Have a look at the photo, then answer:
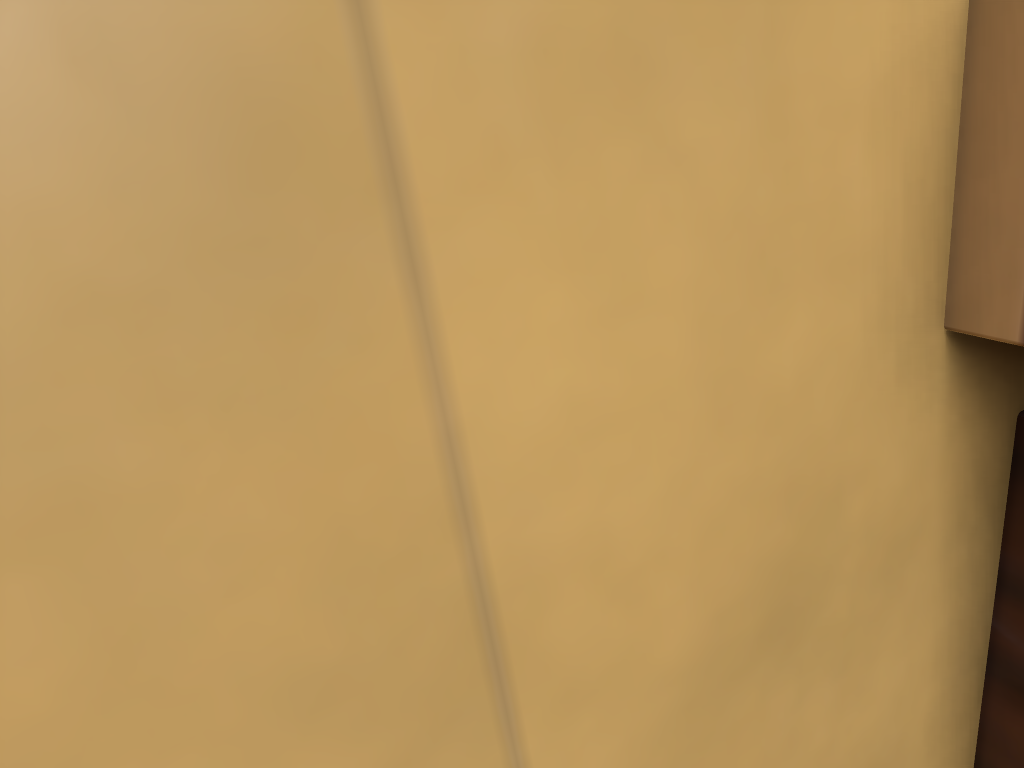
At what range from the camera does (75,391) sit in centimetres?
12.3

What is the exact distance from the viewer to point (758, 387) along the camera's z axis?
209 mm

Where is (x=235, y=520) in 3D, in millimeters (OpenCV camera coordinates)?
(-52, 26, 143)

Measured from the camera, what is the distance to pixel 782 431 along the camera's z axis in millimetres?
219

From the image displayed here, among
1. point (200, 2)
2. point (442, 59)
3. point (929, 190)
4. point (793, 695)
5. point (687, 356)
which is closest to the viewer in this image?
point (200, 2)

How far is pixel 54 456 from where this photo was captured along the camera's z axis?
0.124 metres

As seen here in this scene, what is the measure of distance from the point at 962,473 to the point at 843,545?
0.216 feet

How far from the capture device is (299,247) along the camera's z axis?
135 millimetres

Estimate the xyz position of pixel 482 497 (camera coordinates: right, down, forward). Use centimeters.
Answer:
(-0.7, 2.5, 17.1)

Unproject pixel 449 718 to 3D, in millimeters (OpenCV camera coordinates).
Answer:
(-15, 81, 184)

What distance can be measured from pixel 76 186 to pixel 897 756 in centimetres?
35.6

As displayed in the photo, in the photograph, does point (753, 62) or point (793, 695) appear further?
point (793, 695)

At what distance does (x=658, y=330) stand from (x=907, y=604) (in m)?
0.180

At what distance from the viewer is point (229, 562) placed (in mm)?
144

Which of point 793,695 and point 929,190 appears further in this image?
point 793,695

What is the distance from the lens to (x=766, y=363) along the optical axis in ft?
0.681

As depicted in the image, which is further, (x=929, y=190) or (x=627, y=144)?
(x=929, y=190)

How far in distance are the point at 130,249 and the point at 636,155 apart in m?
0.103

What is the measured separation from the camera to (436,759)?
0.608ft

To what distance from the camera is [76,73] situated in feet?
0.366

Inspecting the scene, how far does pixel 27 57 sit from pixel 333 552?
0.324 ft

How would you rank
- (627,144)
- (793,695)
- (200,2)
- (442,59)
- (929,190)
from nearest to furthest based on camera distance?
(200,2), (442,59), (627,144), (929,190), (793,695)

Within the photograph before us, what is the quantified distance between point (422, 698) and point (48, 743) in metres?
0.075
